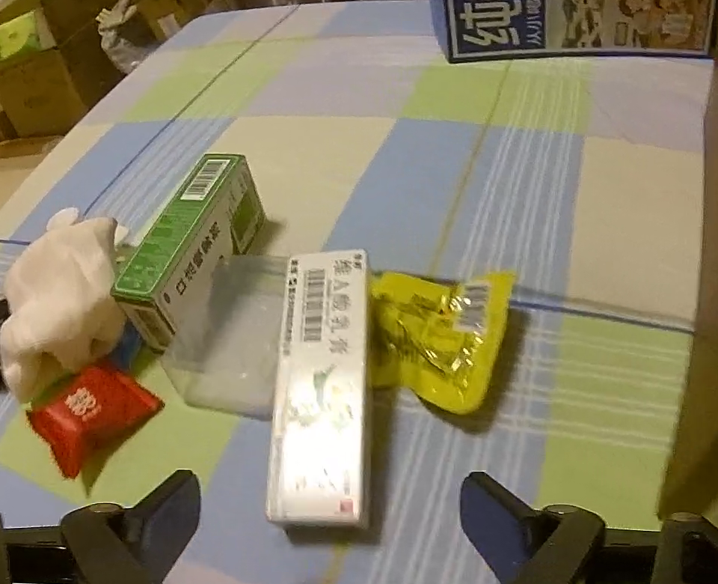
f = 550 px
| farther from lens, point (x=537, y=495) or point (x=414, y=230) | Point (x=414, y=230). |
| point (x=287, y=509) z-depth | 20.6cm. |
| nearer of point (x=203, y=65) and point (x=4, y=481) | Point (x=4, y=481). |
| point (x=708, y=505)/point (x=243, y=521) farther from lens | Point (x=243, y=521). |
